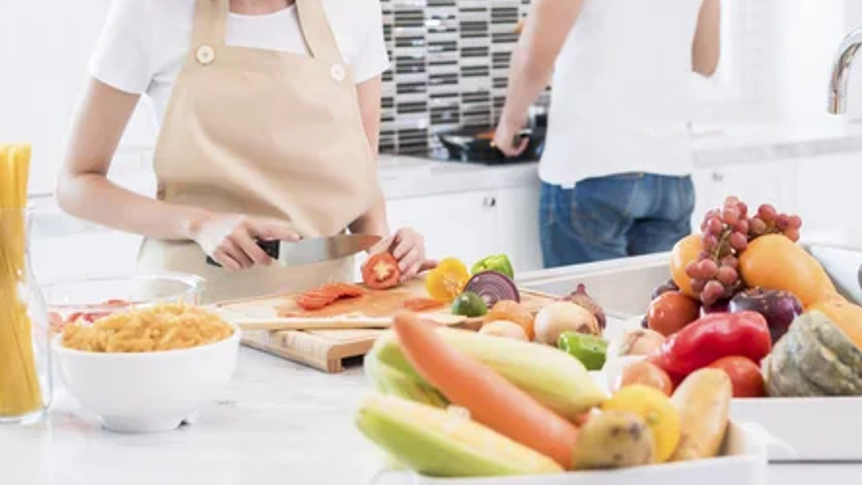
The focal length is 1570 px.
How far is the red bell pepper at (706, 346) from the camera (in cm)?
148.0
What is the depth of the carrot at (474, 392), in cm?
120.5
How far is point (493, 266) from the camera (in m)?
2.111
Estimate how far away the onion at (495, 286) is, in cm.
201.6
